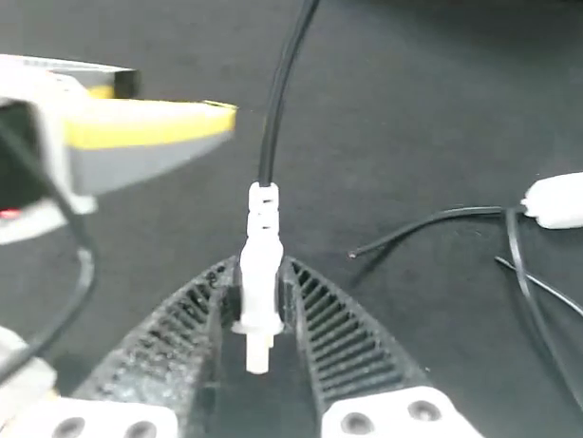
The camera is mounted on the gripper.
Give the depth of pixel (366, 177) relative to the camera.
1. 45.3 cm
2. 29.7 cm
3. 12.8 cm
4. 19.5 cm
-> 2. 29.7 cm
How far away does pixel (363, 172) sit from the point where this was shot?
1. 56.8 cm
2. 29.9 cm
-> 2. 29.9 cm
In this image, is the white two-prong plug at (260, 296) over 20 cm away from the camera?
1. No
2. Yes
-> 1. No
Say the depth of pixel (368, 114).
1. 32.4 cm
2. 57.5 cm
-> 1. 32.4 cm
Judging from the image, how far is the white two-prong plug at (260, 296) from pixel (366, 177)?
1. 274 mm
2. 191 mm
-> 2. 191 mm
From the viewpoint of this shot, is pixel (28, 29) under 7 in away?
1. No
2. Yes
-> 1. No
